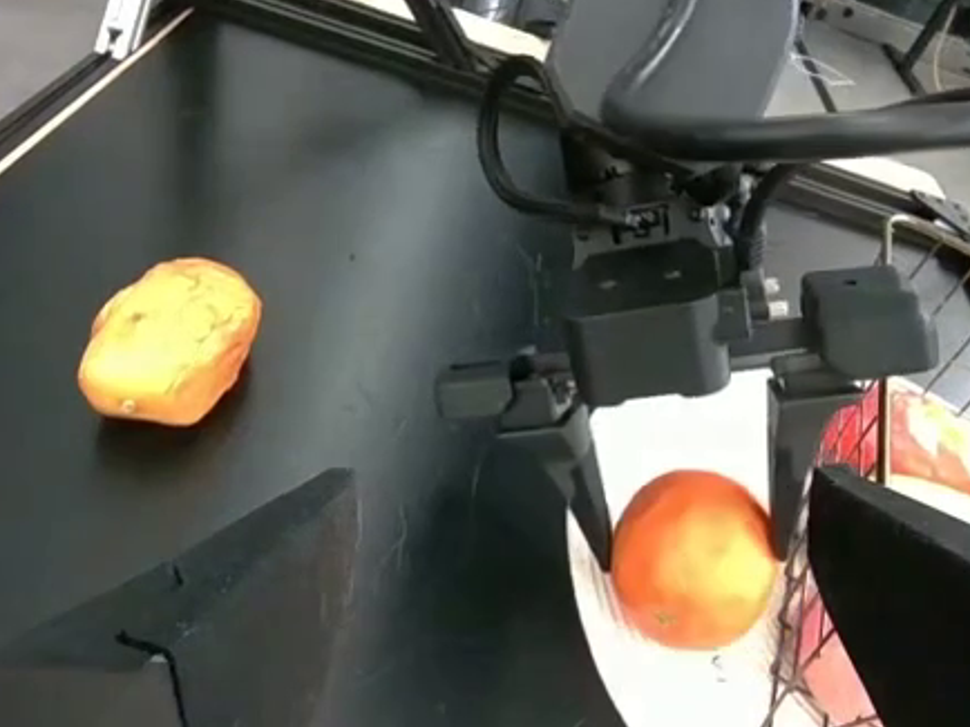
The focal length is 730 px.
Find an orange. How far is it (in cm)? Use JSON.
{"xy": [693, 558], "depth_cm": 28.0}
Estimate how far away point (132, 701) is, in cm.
5.5
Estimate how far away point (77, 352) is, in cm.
33.4
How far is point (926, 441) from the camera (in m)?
0.388
